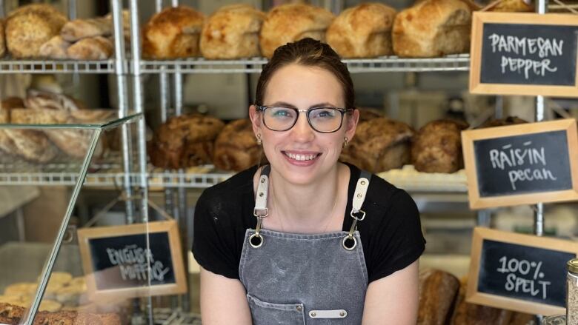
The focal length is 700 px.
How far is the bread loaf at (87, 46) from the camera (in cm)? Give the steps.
Opposite edges: (66, 49), (114, 48)
Real size ≈ 15.2 cm
Size in pixels = √((114 - 66)² + (49 - 48)²) = 48 px
Depth = focal length · real size / size in pixels = 700 · 15.2 / 48 = 221.7 cm
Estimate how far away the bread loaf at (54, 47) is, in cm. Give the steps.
Opposite edges: (40, 46), (68, 46)
Real size ≈ 9.2 cm
Size in pixels = 68 - 40 = 28 px
Depth = focal length · real size / size in pixels = 700 · 9.2 / 28 = 230.0 cm
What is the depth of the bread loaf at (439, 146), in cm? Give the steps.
Opposite edges: (411, 146), (461, 146)
Real size ≈ 16.4 cm
Size in pixels = 461 - 411 = 50 px
Depth = focal length · real size / size in pixels = 700 · 16.4 / 50 = 229.6 cm
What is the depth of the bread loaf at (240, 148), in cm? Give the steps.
Opposite edges: (238, 119), (238, 171)
Real size ≈ 17.7 cm
Size in pixels = 171 - 119 = 52 px
Depth = focal length · real size / size in pixels = 700 · 17.7 / 52 = 238.3 cm
